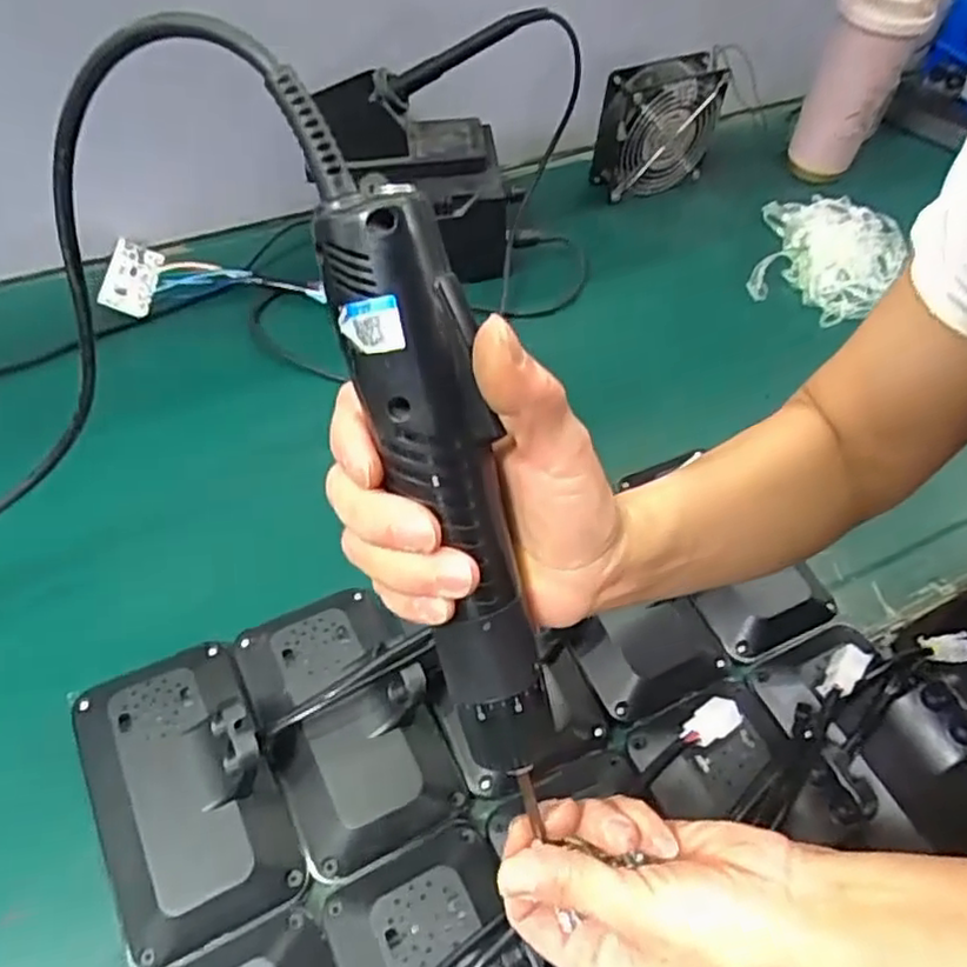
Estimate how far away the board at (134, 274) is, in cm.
66.5
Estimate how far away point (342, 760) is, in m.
0.425
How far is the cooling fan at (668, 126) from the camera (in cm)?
76.9
